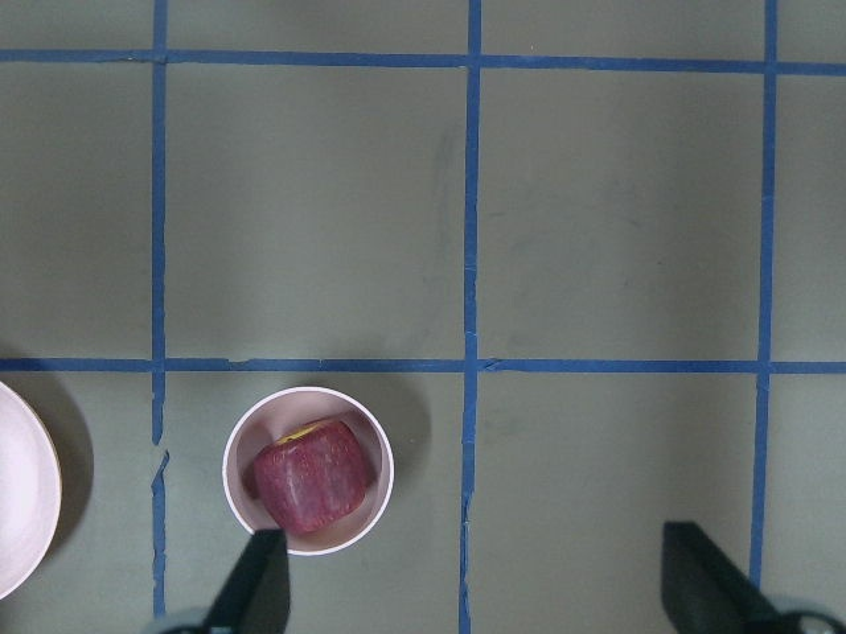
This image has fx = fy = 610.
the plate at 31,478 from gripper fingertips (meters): 0.45
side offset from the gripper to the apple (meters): left: 0.09
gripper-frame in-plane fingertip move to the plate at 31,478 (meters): left: 0.32; down: 0.10
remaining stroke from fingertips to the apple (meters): 0.27
